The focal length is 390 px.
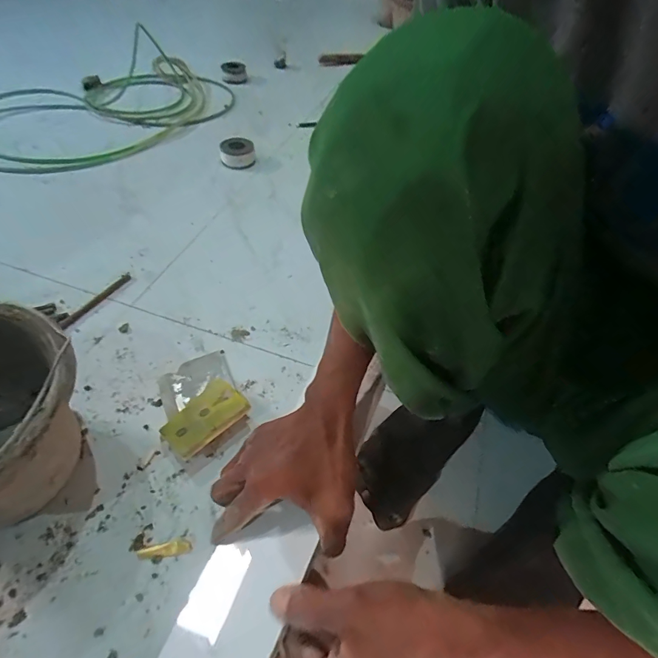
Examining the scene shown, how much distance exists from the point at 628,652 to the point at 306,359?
463 millimetres

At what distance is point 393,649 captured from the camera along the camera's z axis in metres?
0.264

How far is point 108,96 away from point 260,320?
0.949 meters

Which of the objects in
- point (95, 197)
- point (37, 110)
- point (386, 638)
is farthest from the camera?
point (37, 110)

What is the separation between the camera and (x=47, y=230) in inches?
29.67

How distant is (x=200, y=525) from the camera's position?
1.497ft

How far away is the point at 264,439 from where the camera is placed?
0.368 meters

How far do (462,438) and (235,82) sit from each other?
1.464m

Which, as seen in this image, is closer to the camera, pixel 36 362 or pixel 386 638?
pixel 386 638

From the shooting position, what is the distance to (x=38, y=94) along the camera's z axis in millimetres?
1063

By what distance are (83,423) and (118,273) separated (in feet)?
1.051

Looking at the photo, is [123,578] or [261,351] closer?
[123,578]

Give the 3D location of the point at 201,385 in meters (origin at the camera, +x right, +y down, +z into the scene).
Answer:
(-0.188, 0.083, 0.569)

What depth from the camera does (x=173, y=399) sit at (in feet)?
1.816

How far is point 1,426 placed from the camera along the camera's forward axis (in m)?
0.468

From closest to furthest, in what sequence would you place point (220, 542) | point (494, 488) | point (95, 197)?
point (220, 542) → point (494, 488) → point (95, 197)

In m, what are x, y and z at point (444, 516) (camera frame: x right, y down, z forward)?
(0.142, 0.231, 0.476)

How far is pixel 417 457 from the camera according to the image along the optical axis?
18.98 inches

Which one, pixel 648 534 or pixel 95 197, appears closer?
pixel 648 534

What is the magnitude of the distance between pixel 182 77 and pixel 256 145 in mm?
585

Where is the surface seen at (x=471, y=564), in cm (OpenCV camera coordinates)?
(16.4, 27.0, 44.5)

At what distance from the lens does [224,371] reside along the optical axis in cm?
59.1

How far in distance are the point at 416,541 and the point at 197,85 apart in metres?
1.601
